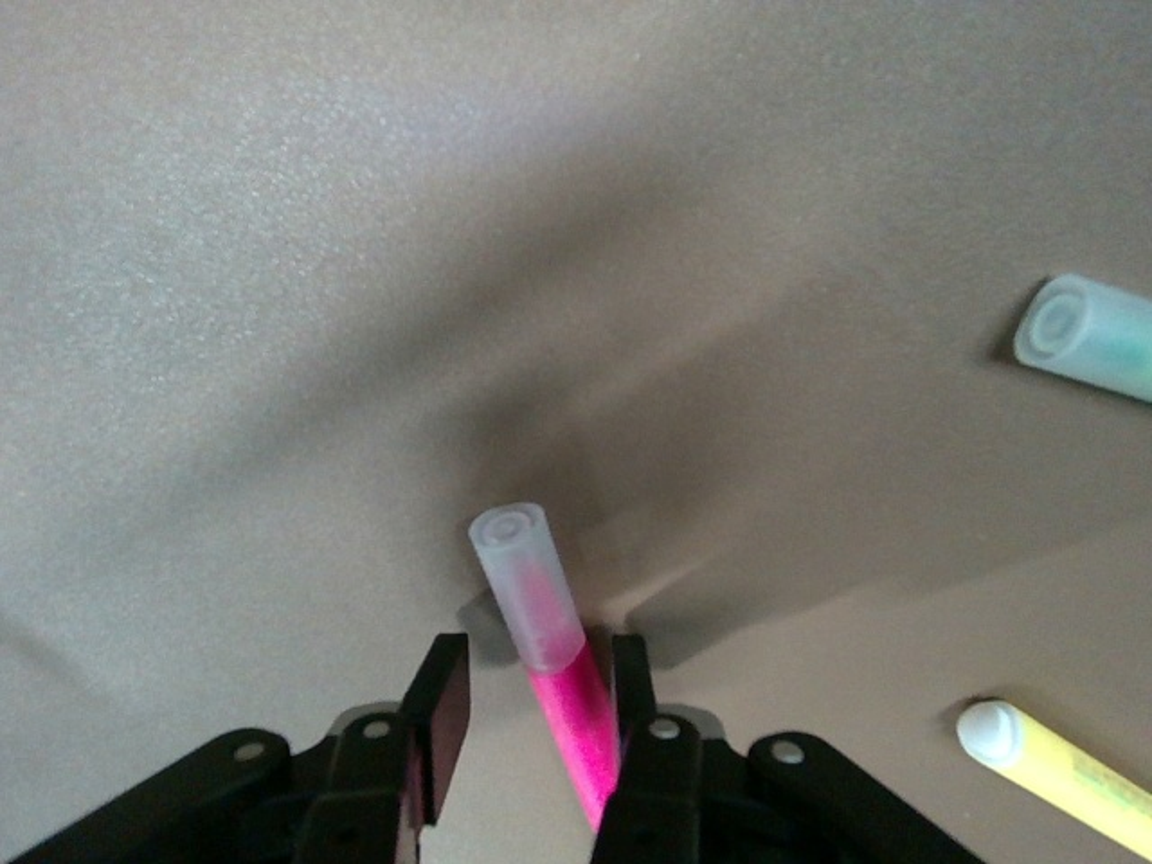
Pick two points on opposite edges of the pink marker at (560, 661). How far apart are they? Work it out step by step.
Physical span ≈ 1.4 cm
Opposite edges: (529, 674), (588, 650)
Apparent span = √((588 − 529)² + (674 − 650)²) = 64 px
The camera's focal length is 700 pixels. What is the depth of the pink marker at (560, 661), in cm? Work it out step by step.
Distance from the camera = focal length × physical span ÷ apparent span = 700 × 1.4 ÷ 64 = 15.3 cm
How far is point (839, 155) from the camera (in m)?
0.11
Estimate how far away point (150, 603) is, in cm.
16.3
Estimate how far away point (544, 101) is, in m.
0.11
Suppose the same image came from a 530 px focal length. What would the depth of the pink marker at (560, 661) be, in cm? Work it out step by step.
Distance from the camera = focal length × physical span ÷ apparent span = 530 × 1.4 ÷ 64 = 11.6 cm
